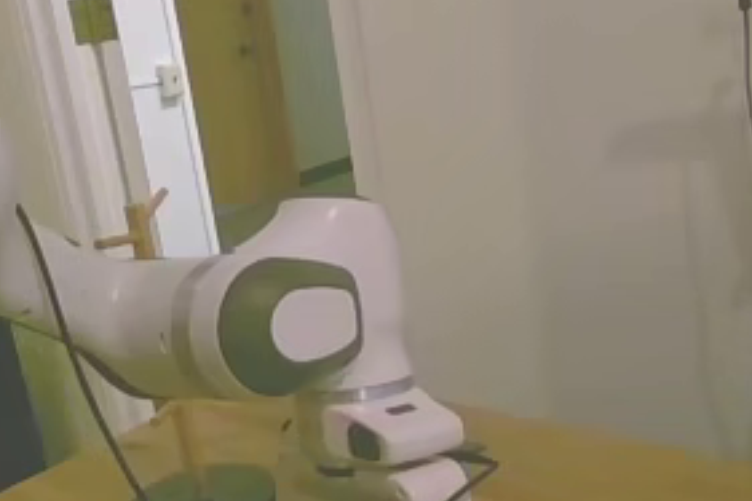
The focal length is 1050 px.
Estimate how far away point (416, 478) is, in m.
0.66
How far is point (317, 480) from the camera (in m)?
0.77
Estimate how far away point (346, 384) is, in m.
0.70
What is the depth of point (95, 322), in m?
0.68
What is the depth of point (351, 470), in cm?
71.4
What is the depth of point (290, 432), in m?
0.82
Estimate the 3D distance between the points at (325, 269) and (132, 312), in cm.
13.0
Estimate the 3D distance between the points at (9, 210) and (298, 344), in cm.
19.0
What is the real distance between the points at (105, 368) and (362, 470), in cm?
18.4
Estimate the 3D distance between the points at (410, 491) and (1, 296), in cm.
27.3
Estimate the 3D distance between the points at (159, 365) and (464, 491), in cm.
21.0
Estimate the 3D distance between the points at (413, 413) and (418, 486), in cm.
5.2
